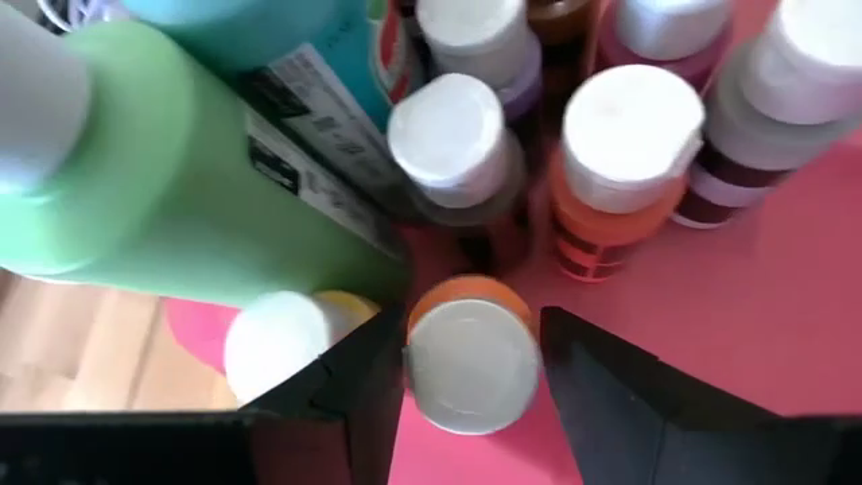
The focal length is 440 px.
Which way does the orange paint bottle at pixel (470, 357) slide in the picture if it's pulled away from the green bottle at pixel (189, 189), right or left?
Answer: right
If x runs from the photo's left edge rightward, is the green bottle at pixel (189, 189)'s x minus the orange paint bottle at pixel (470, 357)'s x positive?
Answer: no
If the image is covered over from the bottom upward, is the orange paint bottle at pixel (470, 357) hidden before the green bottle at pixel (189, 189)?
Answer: yes
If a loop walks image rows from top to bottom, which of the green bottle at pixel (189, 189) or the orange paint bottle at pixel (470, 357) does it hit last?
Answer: the orange paint bottle
